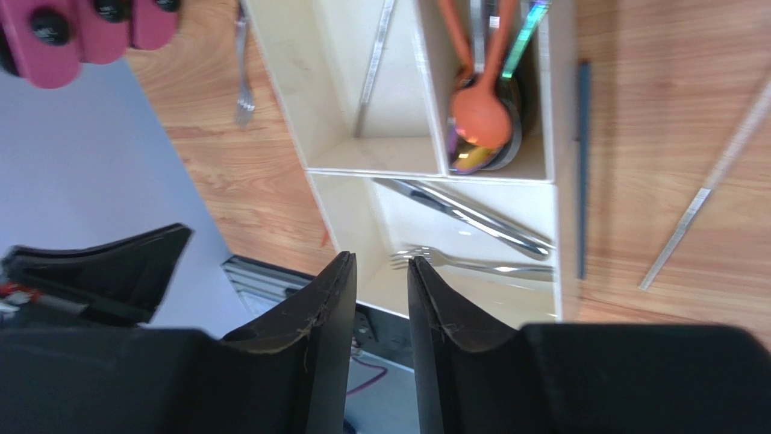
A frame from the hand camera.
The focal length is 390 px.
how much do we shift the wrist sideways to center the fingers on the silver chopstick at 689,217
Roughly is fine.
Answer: Right: 0.22 meters.
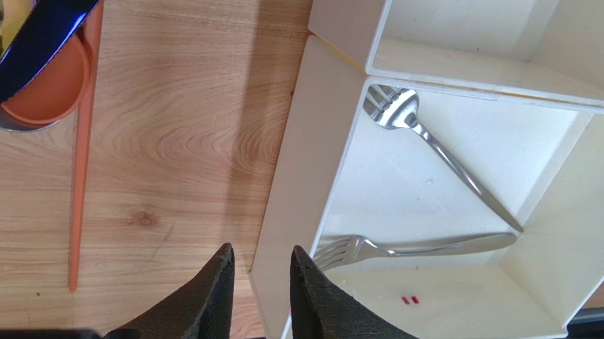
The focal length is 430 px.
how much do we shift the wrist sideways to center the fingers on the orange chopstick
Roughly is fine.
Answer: Left: 0.10 meters.
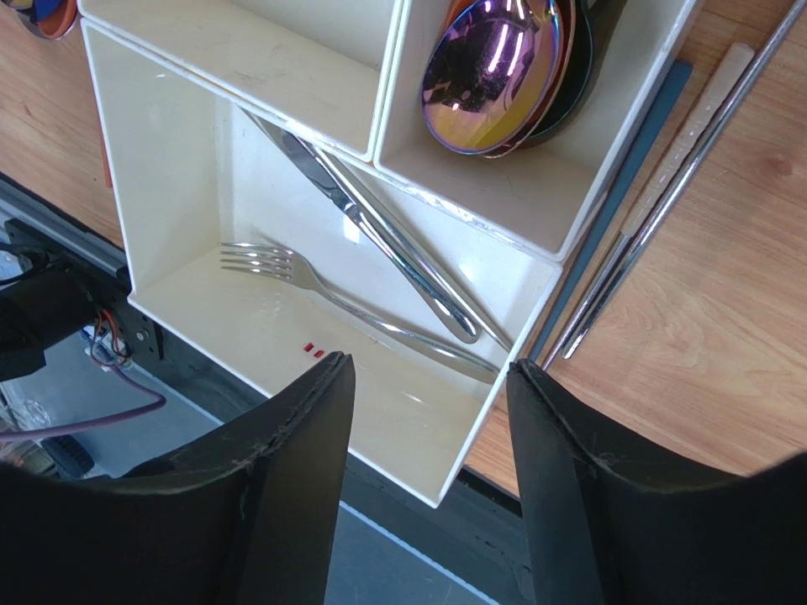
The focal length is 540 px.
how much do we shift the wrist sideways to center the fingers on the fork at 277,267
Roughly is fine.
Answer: Left: 0.10 meters.
